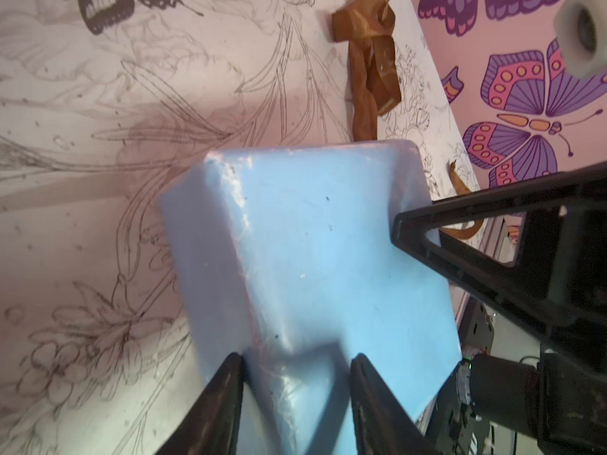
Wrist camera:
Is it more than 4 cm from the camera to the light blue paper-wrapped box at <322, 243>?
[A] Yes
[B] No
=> [A] Yes
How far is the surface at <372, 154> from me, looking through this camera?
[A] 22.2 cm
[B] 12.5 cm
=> [B] 12.5 cm
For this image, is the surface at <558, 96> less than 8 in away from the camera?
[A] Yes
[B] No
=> [B] No
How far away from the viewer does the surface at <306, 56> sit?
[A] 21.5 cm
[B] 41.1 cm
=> [A] 21.5 cm
